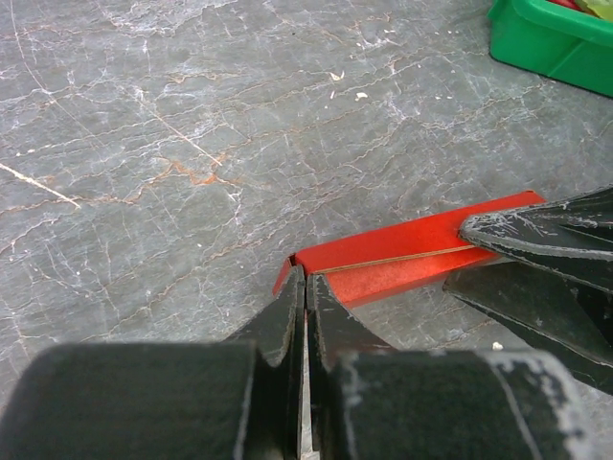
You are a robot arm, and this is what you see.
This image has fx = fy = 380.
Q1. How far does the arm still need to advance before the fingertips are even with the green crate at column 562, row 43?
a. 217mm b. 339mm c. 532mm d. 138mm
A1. a

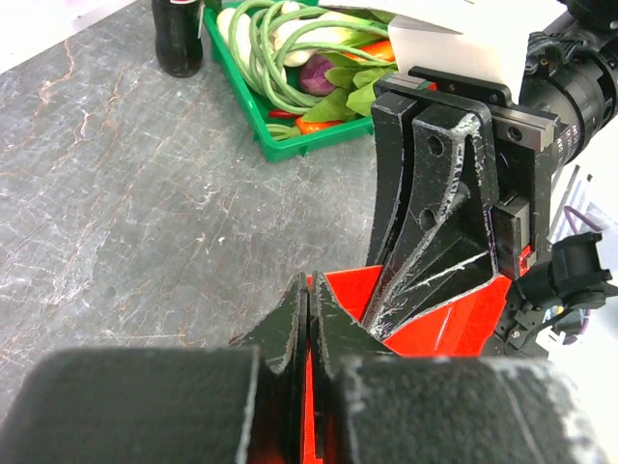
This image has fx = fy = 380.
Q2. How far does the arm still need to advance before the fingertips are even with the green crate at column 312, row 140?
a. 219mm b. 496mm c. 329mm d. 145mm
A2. c

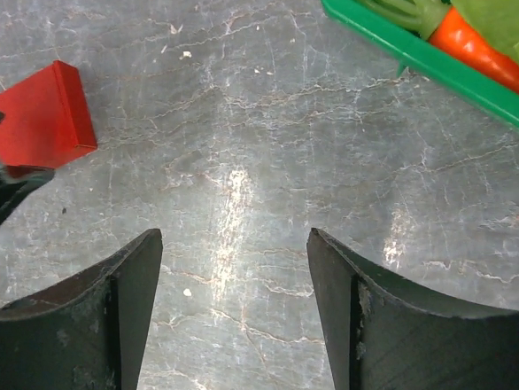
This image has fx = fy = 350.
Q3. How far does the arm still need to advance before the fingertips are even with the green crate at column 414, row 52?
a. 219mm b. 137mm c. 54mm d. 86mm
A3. d

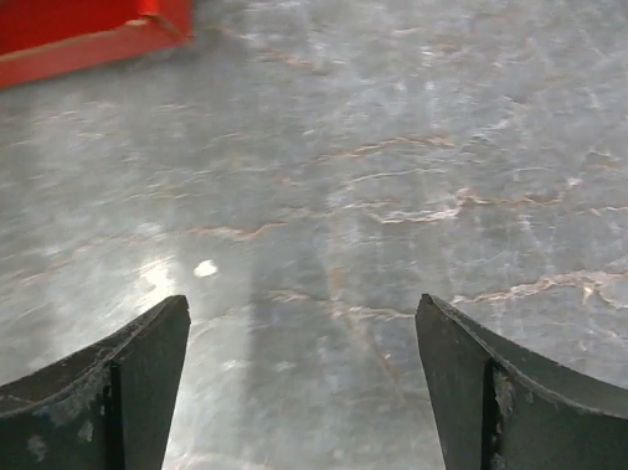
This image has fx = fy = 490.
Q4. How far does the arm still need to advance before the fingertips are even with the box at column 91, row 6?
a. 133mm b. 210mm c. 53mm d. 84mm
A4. a

